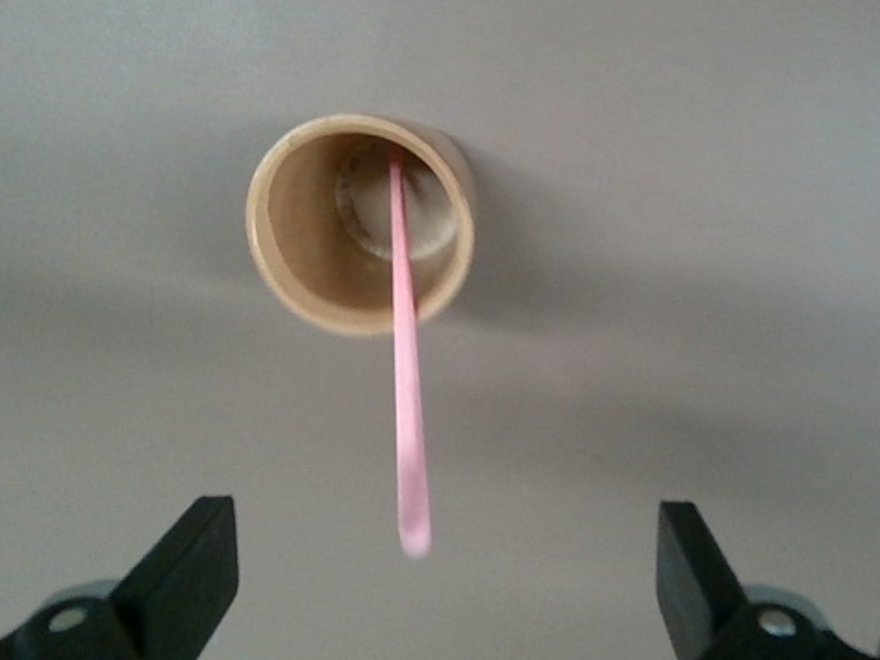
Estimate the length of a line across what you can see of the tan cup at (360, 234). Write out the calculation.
True size ~ 7.9 cm
Endpoints: (360, 115), (360, 334)
Apparent size = 334 - 115 = 219 px
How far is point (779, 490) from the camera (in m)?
0.411
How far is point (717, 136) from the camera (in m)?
0.373
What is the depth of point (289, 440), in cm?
40.0
